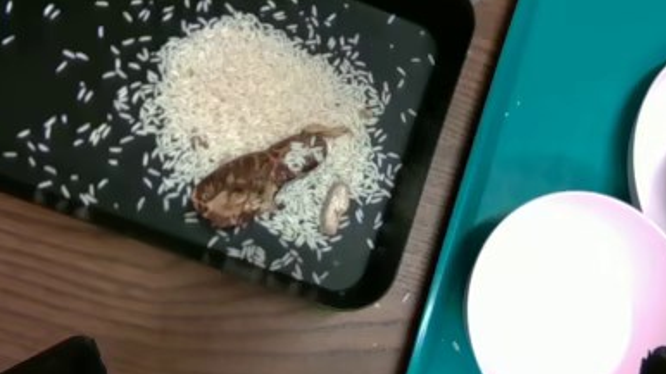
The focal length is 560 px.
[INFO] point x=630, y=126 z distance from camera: 33 cm
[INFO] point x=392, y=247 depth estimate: 29 cm
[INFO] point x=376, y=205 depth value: 31 cm
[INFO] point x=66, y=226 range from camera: 30 cm
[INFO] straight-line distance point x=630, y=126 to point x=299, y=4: 22 cm
